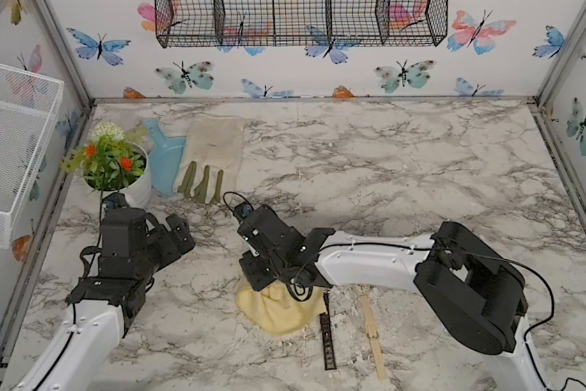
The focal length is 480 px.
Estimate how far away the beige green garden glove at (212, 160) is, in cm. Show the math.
Opposite edges: (186, 157), (239, 163)
Real span ≈ 11.9 cm
Span in pixels = √((239 − 186)² + (163 − 157)²) = 53 px
Distance from the camera = focal length × real span / span in pixels = 480 × 11.9 / 53 = 107.8 cm
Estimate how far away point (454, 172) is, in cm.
109.5
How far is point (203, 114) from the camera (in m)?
1.199
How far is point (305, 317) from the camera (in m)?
0.880
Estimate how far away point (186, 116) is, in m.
1.206
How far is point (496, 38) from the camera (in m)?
1.132
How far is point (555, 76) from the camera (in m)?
1.189
